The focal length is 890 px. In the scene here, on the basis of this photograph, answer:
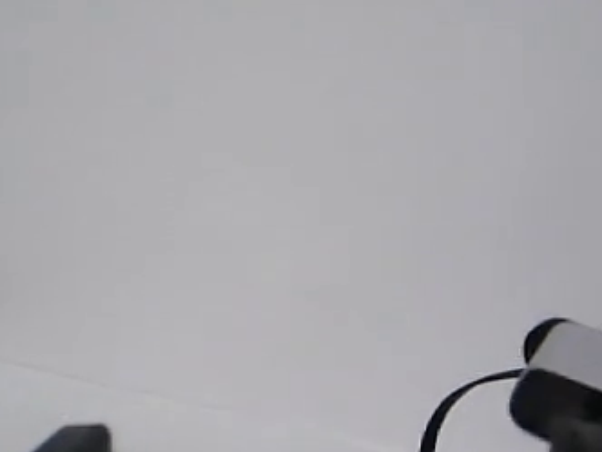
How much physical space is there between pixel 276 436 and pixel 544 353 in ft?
1.744

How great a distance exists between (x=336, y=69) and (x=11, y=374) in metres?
0.405

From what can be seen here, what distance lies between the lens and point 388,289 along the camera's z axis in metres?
0.703

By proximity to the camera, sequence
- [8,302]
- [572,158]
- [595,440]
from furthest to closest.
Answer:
[8,302] → [572,158] → [595,440]

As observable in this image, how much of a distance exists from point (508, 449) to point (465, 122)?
0.263m

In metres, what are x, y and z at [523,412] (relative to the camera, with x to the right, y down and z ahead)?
(0.059, 0.049, 0.234)

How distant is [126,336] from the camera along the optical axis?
30.87 inches

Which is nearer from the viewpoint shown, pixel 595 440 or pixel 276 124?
pixel 595 440

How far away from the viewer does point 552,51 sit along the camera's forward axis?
62.6 cm

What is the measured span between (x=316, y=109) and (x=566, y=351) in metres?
0.476

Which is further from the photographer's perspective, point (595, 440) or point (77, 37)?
point (77, 37)

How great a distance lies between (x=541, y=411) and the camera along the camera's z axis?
22.9 centimetres

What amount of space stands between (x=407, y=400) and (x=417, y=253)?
0.124m

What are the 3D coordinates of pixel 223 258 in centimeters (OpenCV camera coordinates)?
(-6.4, 2.7, 73.9)

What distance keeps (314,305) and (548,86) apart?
0.249 metres

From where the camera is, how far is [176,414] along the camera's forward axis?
762 millimetres

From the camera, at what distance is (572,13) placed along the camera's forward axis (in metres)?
0.617

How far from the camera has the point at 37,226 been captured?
78.6 centimetres

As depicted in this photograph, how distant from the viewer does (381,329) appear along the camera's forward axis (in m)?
0.713

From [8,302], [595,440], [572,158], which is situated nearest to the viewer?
[595,440]

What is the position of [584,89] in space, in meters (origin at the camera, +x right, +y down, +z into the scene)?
(0.198, -0.095, 0.625)

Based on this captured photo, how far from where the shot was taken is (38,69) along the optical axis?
0.751 m
